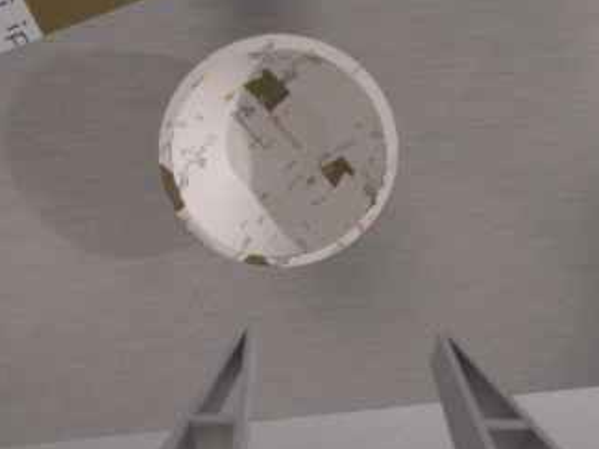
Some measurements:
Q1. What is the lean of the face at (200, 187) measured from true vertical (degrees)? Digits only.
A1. 36

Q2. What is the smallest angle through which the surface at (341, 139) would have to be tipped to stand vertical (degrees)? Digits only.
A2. 46

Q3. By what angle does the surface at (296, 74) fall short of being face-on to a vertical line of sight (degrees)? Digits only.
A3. 48

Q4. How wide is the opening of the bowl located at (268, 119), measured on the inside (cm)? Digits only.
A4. 8

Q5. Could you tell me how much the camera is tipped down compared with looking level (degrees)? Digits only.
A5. 64

